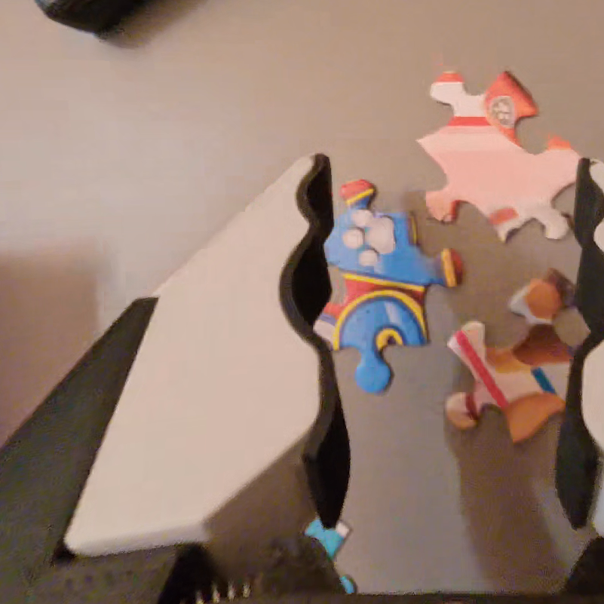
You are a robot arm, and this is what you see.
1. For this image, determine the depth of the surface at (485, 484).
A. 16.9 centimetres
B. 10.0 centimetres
A.
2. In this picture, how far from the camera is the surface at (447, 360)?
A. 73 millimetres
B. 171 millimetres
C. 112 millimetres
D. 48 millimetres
B.
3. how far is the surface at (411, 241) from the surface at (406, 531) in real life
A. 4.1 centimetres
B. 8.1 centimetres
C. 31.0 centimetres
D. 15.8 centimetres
B.
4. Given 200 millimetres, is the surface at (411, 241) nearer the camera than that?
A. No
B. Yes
B.
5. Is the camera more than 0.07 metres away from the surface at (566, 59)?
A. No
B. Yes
B.
